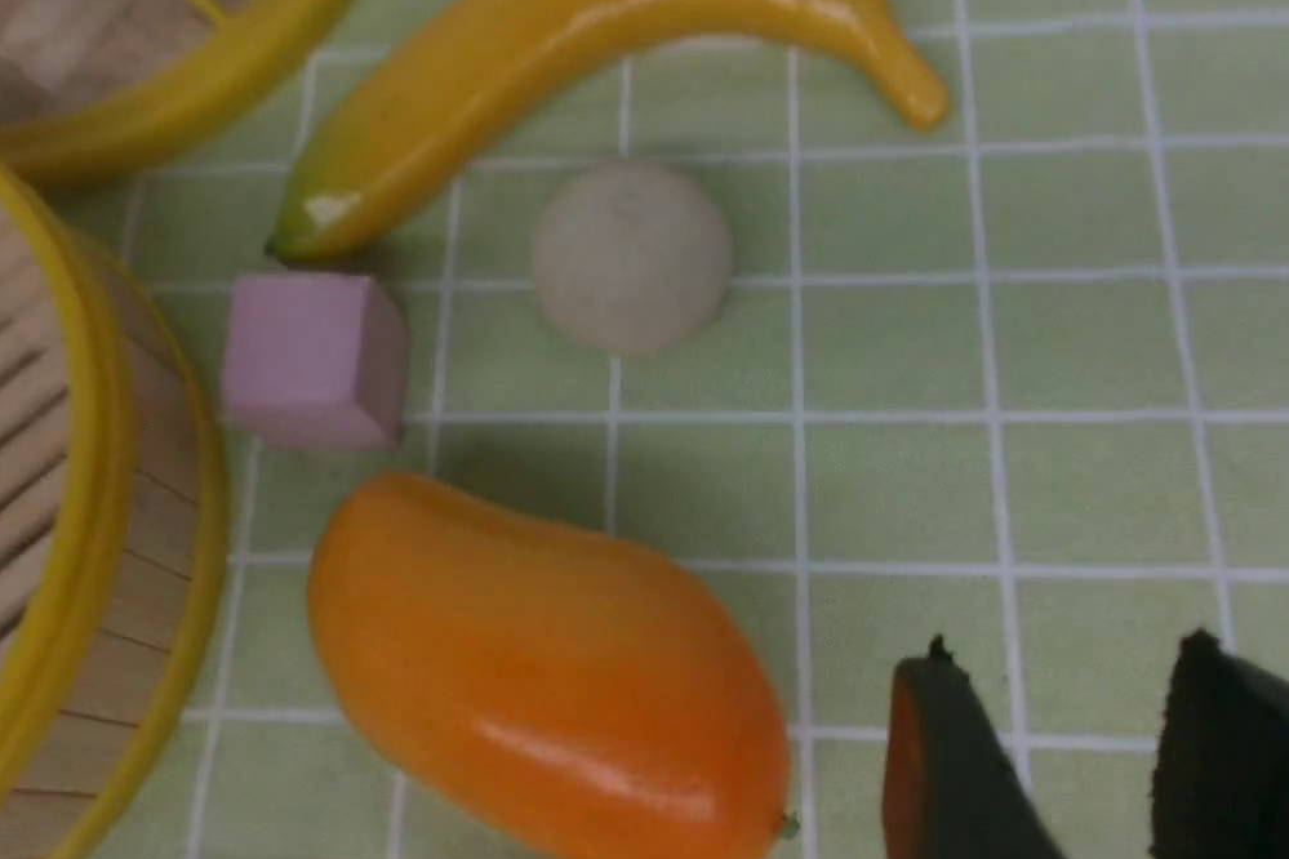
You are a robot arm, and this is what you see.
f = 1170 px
With x increasing rightward in the image, would sorting the list [the pink cube seen at column 315, row 333, the banana] by descending x leave it unchanged? -> No
Which would survive longer if the image were gradually cropped from the right: the banana or the pink cube seen at column 315, row 333? -> The pink cube
